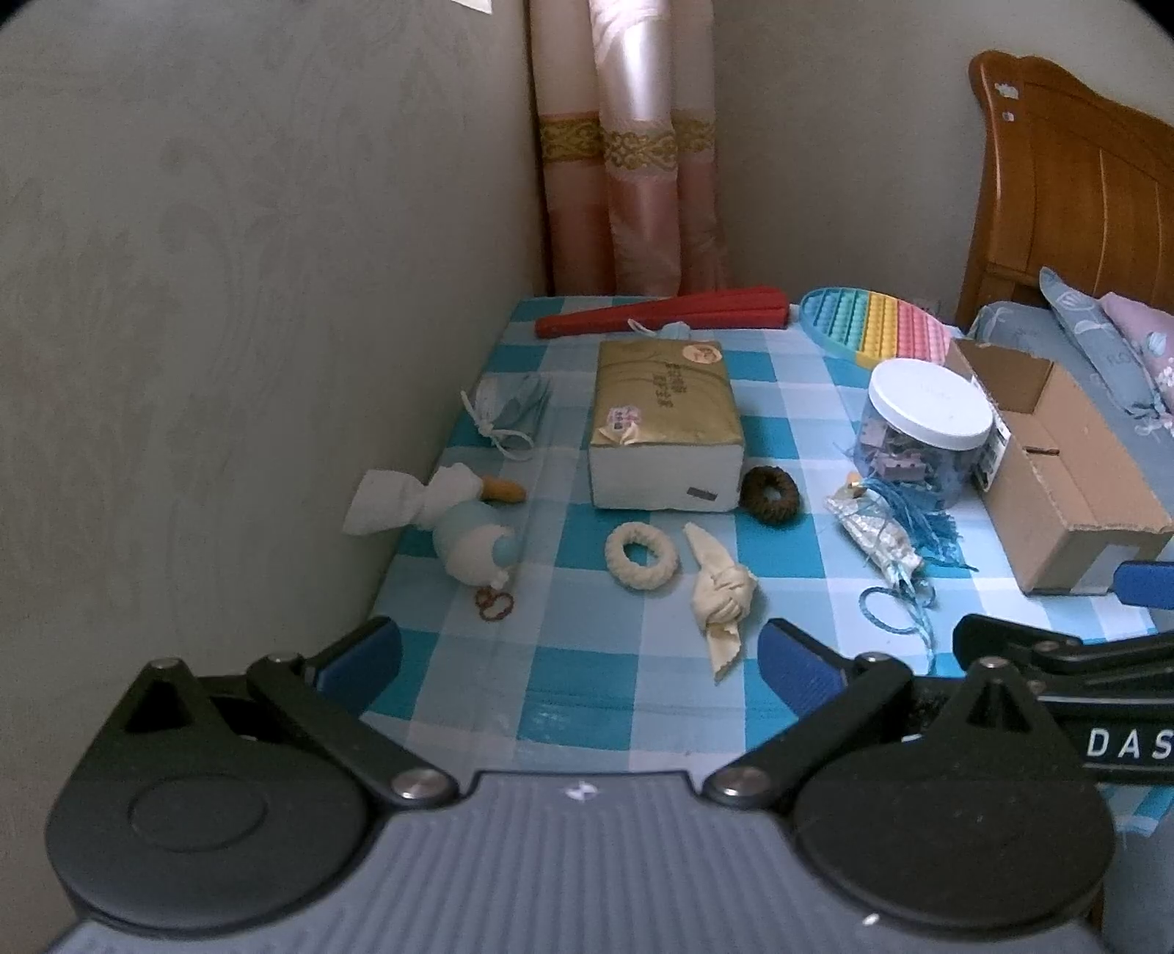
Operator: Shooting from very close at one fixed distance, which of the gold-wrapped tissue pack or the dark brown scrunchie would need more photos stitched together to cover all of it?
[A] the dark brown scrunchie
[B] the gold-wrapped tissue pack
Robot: [B]
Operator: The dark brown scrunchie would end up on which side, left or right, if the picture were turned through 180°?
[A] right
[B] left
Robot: [B]
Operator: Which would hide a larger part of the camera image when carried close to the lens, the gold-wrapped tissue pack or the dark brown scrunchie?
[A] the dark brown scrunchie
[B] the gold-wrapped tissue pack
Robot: [B]
